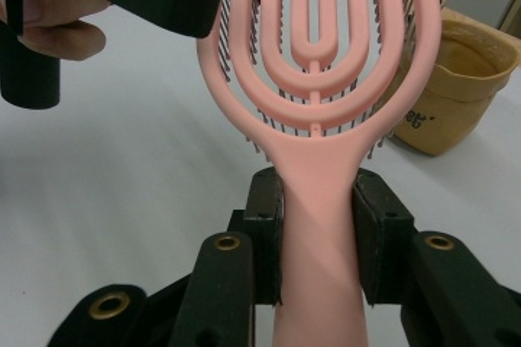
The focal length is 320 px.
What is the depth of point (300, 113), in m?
0.084
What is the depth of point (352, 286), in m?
0.072
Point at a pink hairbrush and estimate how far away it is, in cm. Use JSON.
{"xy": [308, 93], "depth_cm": 8.7}
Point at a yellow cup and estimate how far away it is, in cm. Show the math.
Pixel: (476, 61)
Endpoints: (430, 153), (485, 30)
Size in the image = √((485 - 430)² + (153 - 30)²) = 135 px
Actual size ≈ 9.7 cm
Depth = focal length × actual size / size in the image = 320 × 9.7 / 135 = 23.0 cm
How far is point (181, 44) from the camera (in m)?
0.364
